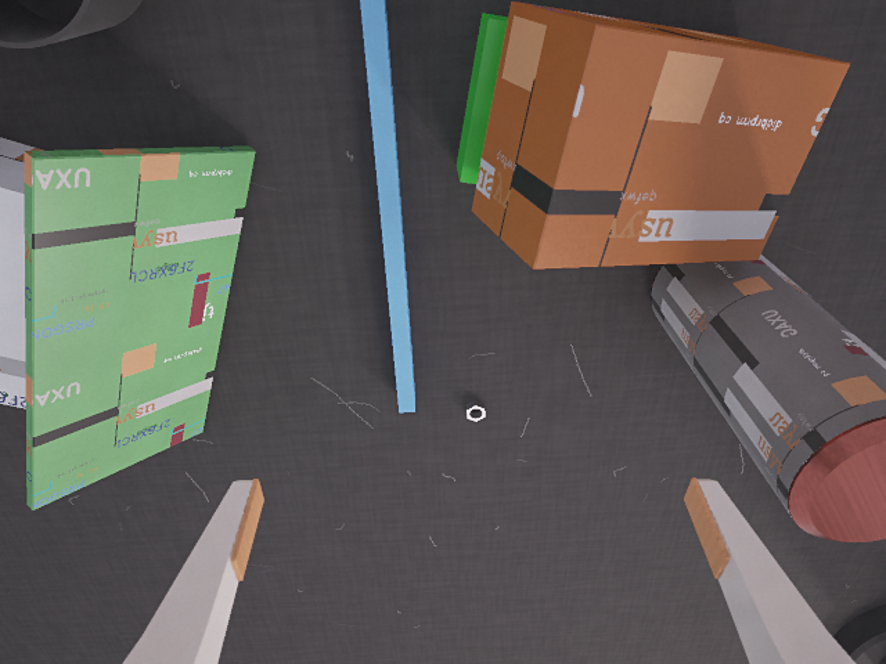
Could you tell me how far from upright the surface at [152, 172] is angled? around 38°
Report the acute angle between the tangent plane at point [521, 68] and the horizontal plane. around 71°
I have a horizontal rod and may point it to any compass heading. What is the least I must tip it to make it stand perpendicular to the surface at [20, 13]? around 2°
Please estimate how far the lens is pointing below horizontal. around 58°
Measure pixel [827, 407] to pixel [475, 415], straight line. around 7.0 inches
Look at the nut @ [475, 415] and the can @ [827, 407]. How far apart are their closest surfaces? around 3.9 inches
